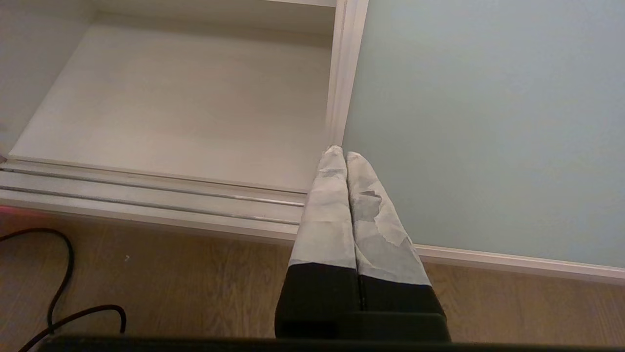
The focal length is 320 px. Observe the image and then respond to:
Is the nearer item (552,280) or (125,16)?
(552,280)

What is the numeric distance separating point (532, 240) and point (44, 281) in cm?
97.4

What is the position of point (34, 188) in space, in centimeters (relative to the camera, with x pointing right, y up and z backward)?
(-61.5, -2.5, -67.8)

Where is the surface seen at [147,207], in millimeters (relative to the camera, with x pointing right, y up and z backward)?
(-361, -66, -672)

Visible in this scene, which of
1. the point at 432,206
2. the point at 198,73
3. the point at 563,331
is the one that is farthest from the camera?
the point at 198,73

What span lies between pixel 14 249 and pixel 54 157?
8.51 inches

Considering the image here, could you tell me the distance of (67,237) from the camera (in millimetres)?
702

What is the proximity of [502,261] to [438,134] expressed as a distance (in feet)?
1.686

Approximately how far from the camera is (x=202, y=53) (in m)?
0.847

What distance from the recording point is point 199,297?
2.176 ft

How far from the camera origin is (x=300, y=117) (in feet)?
2.533

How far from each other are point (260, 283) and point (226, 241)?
0.404 feet

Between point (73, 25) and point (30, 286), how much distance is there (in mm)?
653

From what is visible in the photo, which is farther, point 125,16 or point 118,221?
point 125,16

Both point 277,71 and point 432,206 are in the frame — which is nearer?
point 432,206

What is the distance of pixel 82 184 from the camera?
2.253ft

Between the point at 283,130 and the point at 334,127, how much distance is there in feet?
1.564

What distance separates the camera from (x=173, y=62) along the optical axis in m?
0.829

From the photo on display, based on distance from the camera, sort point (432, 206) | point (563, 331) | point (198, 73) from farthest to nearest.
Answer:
point (198, 73) → point (563, 331) → point (432, 206)

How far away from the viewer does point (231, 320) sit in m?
0.648

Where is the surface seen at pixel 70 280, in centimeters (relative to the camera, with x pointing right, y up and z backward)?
(-52.6, -22.3, -66.6)

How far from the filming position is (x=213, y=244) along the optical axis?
2.334 feet

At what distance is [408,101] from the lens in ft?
0.861
